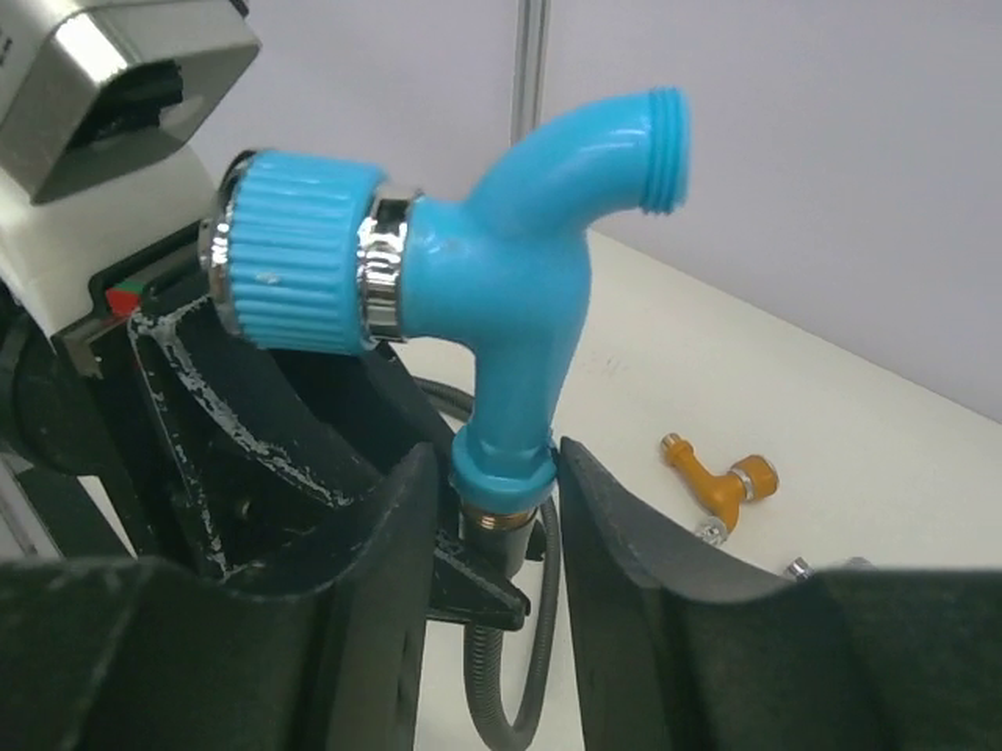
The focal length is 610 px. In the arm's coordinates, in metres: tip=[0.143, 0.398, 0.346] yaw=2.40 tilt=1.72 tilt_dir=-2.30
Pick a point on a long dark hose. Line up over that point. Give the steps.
Long dark hose: pixel (481, 642)
Going straight down, the gripper lands at: (497, 455)
Error right in the image ≈ -0.003 m
Error up in the image ≈ -0.015 m
Image right, in the arm's axes = (cos(yaw), sin(yaw)) = (cos(2.40), sin(2.40)) = (-0.737, 0.675)
Image up, in the arm's axes = (-sin(yaw), cos(yaw)) = (-0.675, -0.737)
Move = error right × image right + error up × image up = -0.003 × (-0.737, 0.675) + (-0.015) × (-0.675, -0.737) = (0.012, 0.009) m
Target = tip + move = (0.143, 0.398) + (0.012, 0.009) = (0.155, 0.407) m
Distance to move = √(0.012² + 0.009²) = 0.015 m
Lined up already (within 0.02 m)? 0.015 < 0.02, so yes
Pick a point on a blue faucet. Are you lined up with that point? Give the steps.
Blue faucet: pixel (329, 258)
Going straight down, the gripper lands at: (497, 455)
Error right in the image ≈ -0.030 m
Error up in the image ≈ -0.007 m, ignoring height (the point only appears above the landing spot because of the viewpoint)
Image right, in the arm's axes = (cos(yaw), sin(yaw)) = (cos(2.40), sin(2.40)) = (-0.737, 0.675)
Image up, in the arm's axes = (-sin(yaw), cos(yaw)) = (-0.675, -0.737)
Move = error right × image right + error up × image up = -0.030 × (-0.737, 0.675) + (-0.007) × (-0.675, -0.737) = (0.027, -0.015) m
Target = tip + move = (0.143, 0.398) + (0.027, -0.015) = (0.170, 0.383) m
Distance to move = √(0.027² + (-0.015)²) = 0.031 m
Lined up (within 0.02 m)? 0.031 ≥ 0.02, so no
